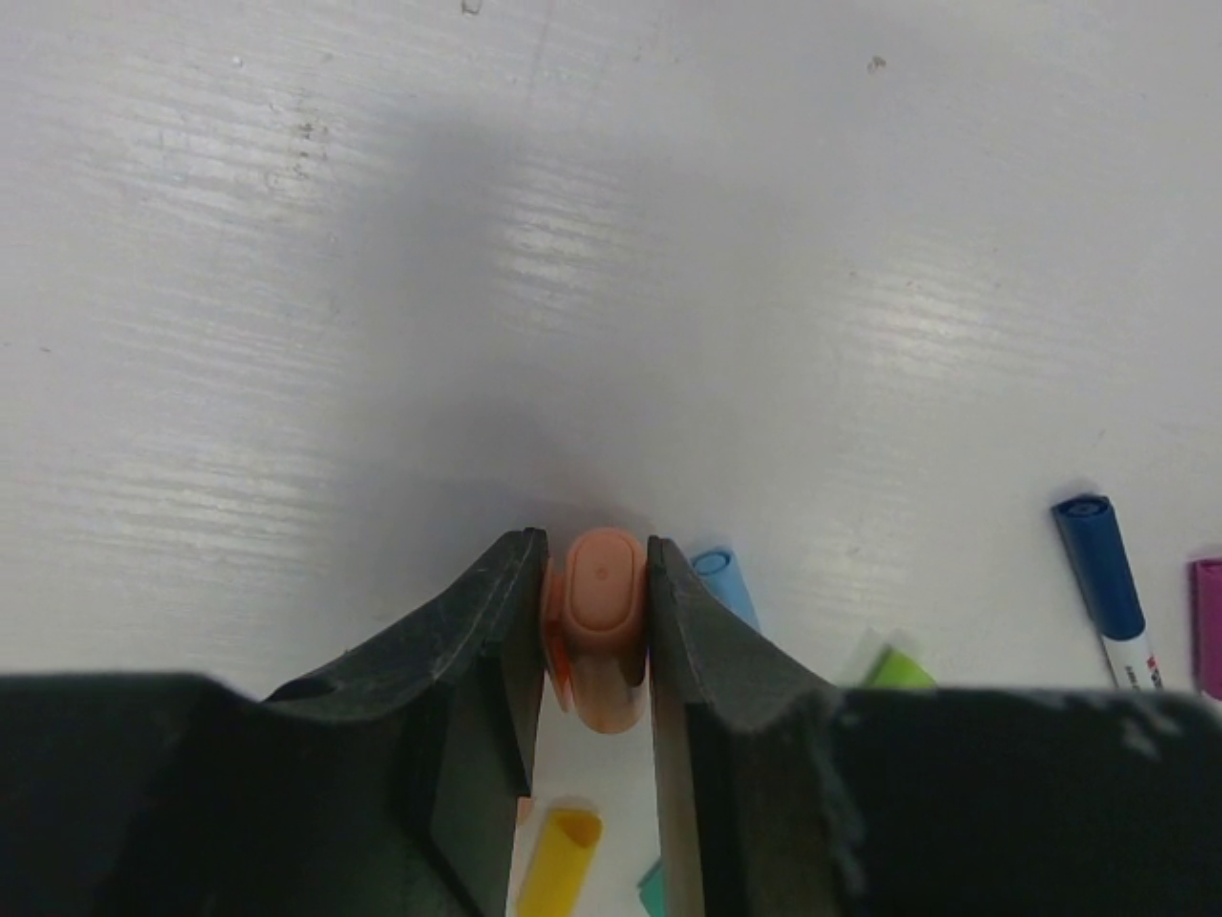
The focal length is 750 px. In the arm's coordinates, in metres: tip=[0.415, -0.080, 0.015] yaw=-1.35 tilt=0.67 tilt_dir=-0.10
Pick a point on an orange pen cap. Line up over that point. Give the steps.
Orange pen cap: at (606, 598)
Where the gripper would land: (596, 546)
Error right in the picture ≈ -0.005 m
Error up in the picture ≈ 0.002 m
Picture right, in the arm's axes = (cos(yaw), sin(yaw)) = (cos(-1.35), sin(-1.35)) = (0.219, -0.976)
Picture up, in the arm's axes = (-sin(yaw), cos(yaw)) = (0.976, 0.219)
Move = error right × picture right + error up × picture up = -0.005 × (0.219, -0.976) + 0.002 × (0.976, 0.219) = (0.001, 0.005) m
Goal = tip + move = (0.415, -0.080) + (0.001, 0.005) = (0.416, -0.075) m
Length of the move = √(0.001² + 0.005²) = 0.005 m
Lined up already (within 0.02 m)? 0.005 < 0.02, so yes
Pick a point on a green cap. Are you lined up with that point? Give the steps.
Green cap: at (896, 669)
Where the gripper would land: (596, 546)
Error right in the picture ≈ 0.072 m
Error up in the picture ≈ -0.038 m
Picture right, in the arm's axes = (cos(yaw), sin(yaw)) = (cos(-1.35), sin(-1.35)) = (0.219, -0.976)
Picture up, in the arm's axes = (-sin(yaw), cos(yaw)) = (0.976, 0.219)
Move = error right × picture right + error up × picture up = 0.072 × (0.219, -0.976) + (-0.038) × (0.976, 0.219) = (-0.021, -0.079) m
Goal = tip + move = (0.415, -0.080) + (-0.021, -0.079) = (0.394, -0.159) m
Length of the move = √((-0.021)² + (-0.079)²) = 0.082 m
Lined up (within 0.02 m)? 0.082 ≥ 0.02, so no
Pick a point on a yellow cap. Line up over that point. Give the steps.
Yellow cap: at (558, 853)
Where the gripper would land: (596, 546)
Error right in the picture ≈ -0.009 m
Error up in the picture ≈ -0.073 m
Picture right, in the arm's axes = (cos(yaw), sin(yaw)) = (cos(-1.35), sin(-1.35)) = (0.219, -0.976)
Picture up, in the arm's axes = (-sin(yaw), cos(yaw)) = (0.976, 0.219)
Move = error right × picture right + error up × picture up = -0.009 × (0.219, -0.976) + (-0.073) × (0.976, 0.219) = (-0.073, -0.007) m
Goal = tip + move = (0.415, -0.080) + (-0.073, -0.007) = (0.342, -0.087) m
Length of the move = √((-0.073)² + (-0.007)²) = 0.073 m
Lined up already (within 0.02 m)? 0.073 ≥ 0.02, so no
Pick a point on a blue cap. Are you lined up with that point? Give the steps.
Blue cap: at (724, 570)
Where the gripper would land: (596, 546)
Error right in the picture ≈ 0.026 m
Error up in the picture ≈ -0.006 m
Picture right, in the arm's axes = (cos(yaw), sin(yaw)) = (cos(-1.35), sin(-1.35)) = (0.219, -0.976)
Picture up, in the arm's axes = (-sin(yaw), cos(yaw)) = (0.976, 0.219)
Move = error right × picture right + error up × picture up = 0.026 × (0.219, -0.976) + (-0.006) × (0.976, 0.219) = (0.000, -0.027) m
Goal = tip + move = (0.415, -0.080) + (0.000, -0.027) = (0.415, -0.107) m
Length of the move = √(0.000² + (-0.027)²) = 0.027 m
Lined up (within 0.02 m)? 0.027 ≥ 0.02, so no
